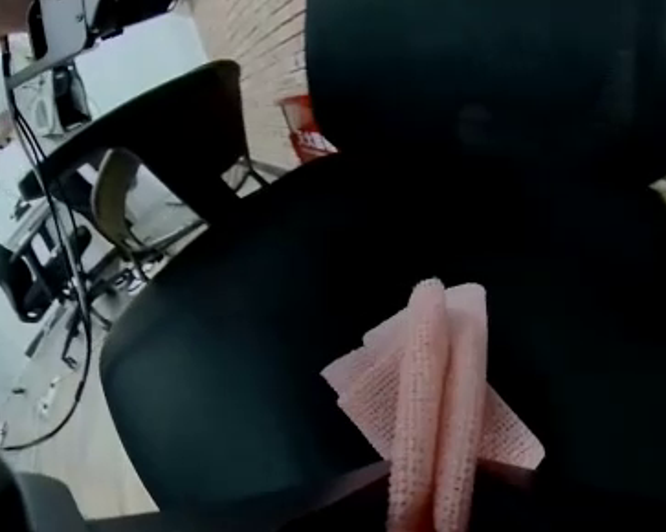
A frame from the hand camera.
In camera coordinates, point (613,83) has a depth of 0.157 m.
Between point (193,340) and point (215,358), the distance is 0.034 m.
Between point (595,79) and point (494,72), the distance is 0.103 m.
The photo places point (193,345) at a depth of 0.220 m.
